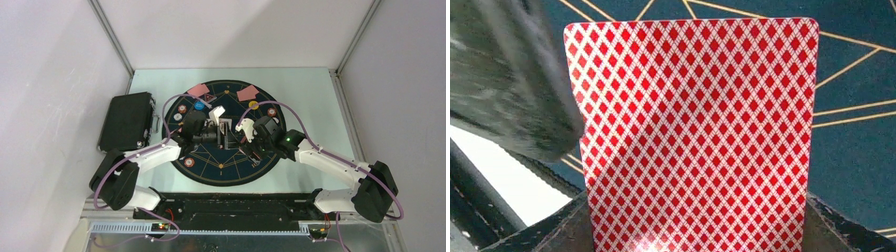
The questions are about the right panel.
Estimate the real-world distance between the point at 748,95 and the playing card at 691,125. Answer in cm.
1.7cm
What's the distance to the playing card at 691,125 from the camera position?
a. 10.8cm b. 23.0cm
a.
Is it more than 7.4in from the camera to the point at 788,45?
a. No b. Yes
a.
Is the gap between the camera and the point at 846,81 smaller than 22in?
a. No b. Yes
b.
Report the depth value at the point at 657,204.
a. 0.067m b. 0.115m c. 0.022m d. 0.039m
b.
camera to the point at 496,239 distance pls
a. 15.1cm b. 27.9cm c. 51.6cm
b.
